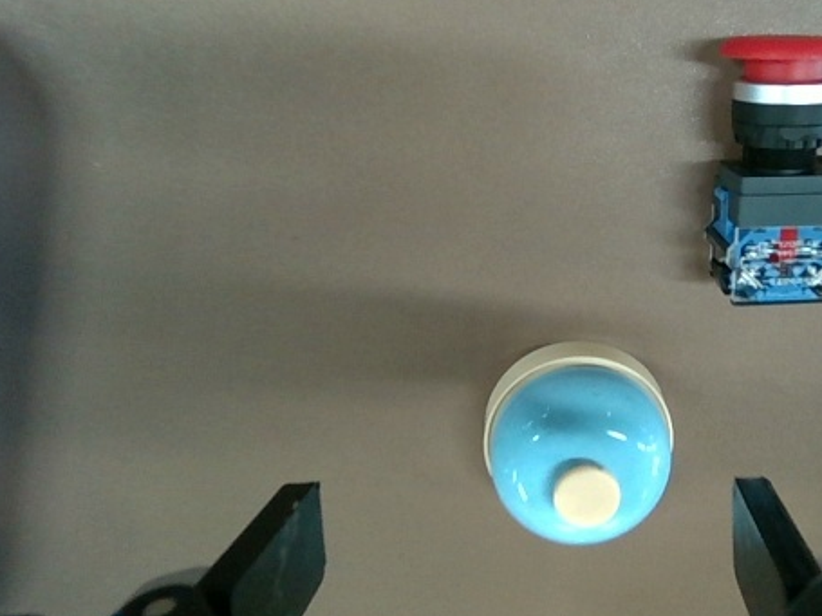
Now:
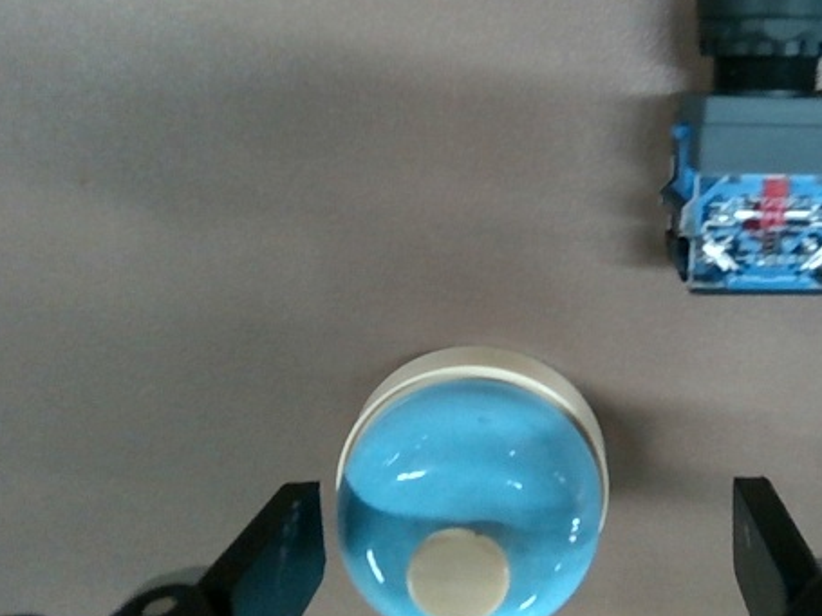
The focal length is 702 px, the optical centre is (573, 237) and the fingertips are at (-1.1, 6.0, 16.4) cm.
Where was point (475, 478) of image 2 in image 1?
[591, 432]
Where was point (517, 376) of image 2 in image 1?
[608, 361]
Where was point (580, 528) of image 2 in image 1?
[659, 461]
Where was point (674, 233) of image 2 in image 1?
[718, 262]
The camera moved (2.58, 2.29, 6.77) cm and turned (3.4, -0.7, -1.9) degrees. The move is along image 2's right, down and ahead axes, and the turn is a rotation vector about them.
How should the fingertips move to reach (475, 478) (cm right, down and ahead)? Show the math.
Match in image 1: (591, 432)
Lens distortion: small
Without the rotation = (591, 432) rotated by (-3.4, 0.7, 1.9) degrees = (593, 478)
Shift in x = 593 - 475 = 118 px
Pixels from centre = 593 - 573 = 20 px
Depth = (focal length * move right - pixels from centre * move ahead) / shift = (702 * 2.58 - 20 * 6.77) / 118 = (1811.16 - 135.4) / 118 = 1675.76 / 118 = 14.2 cm
Right of the camera = (x - centre x) * depth / focal length = (475 - 573) * 14.2 / 702 = -2.0 cm
Down from the camera = (y - centre y) * depth / focal length = (478 - 237) * 14.2 / 702 = 4.9 cm
Offset = (right, down, depth) - fingertips = (-2.0, 4.9, 14.2) - (-1.1, 6.0, 16.4) = (-0.9, -1.1, -2.2) cm
Is that point where the fingertips would close? maybe
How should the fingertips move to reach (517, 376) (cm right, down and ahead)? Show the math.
Match in image 1: (608, 361)
Lens distortion: small
Without the rotation = (608, 361) rotated by (-3.4, 0.7, 1.9) degrees = (612, 406)
Shift in x = 612 - 517 = 95 px
Pixels from centre = 612 - 573 = 39 px
Depth = (focal length * move right - pixels from centre * move ahead) / shift = (702 * 2.58 - 39 * 6.77) / 95 = (1811.16 - 264.03) / 95 = 1547.13 / 95 = 16.3 cm
Right of the camera = (x - centre x) * depth / focal length = (517 - 573) * 16.3 / 702 = -1.3 cm
Down from the camera = (y - centre y) * depth / focal length = (376 - 237) * 16.3 / 702 = 3.2 cm
Offset = (right, down, depth) - fingertips = (-1.3, 3.2, 16.3) - (-1.1, 6.0, 16.4) = (-0.2, -2.8, -0.1) cm
Is that point where the fingertips would close? no
